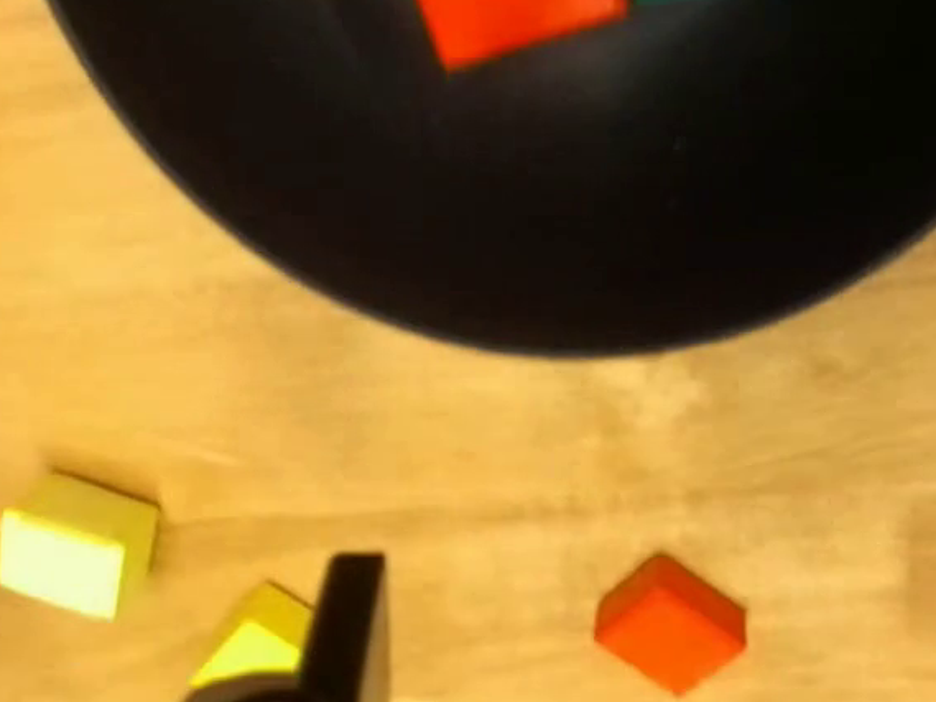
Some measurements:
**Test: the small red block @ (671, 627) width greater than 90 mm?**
Nope

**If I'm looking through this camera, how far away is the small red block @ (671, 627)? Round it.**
33 cm

